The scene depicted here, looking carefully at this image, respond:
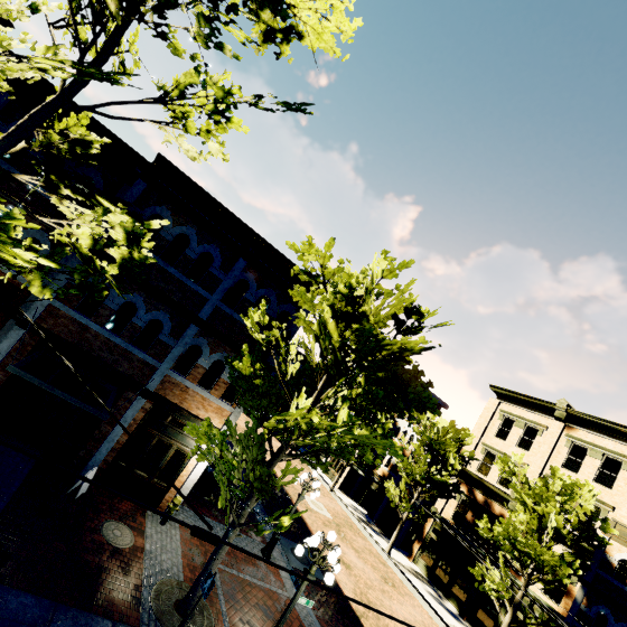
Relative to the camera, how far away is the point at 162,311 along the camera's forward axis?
11.7m

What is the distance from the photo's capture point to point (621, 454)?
22.1 meters

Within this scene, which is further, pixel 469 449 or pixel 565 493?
pixel 469 449

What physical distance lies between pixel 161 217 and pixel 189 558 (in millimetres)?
10822

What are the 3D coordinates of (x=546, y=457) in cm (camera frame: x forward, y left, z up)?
(2495, -1547, -956)

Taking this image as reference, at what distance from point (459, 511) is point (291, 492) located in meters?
12.8

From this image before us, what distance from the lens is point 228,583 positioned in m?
11.3

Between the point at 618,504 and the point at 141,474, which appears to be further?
the point at 618,504

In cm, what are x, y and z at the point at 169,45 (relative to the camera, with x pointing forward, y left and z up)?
(692, 291, 540)

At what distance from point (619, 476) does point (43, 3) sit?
31.6 m

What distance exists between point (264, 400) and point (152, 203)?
23.6 feet

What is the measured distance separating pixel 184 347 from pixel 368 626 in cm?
1356

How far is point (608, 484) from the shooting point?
22.1 metres

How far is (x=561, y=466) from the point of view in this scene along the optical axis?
79.8ft

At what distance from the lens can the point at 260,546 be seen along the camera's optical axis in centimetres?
1469

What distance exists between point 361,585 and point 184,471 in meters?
12.0

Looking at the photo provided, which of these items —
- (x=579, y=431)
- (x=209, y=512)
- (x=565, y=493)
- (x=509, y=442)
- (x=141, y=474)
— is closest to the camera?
(x=141, y=474)

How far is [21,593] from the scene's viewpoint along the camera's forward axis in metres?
6.84

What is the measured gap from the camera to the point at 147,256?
27.9 feet

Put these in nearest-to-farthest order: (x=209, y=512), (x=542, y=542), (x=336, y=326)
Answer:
(x=336, y=326)
(x=209, y=512)
(x=542, y=542)

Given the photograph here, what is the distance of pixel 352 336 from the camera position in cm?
938

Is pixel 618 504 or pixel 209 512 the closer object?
pixel 209 512

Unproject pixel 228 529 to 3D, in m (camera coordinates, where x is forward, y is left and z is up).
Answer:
(9.43, 2.24, -5.61)
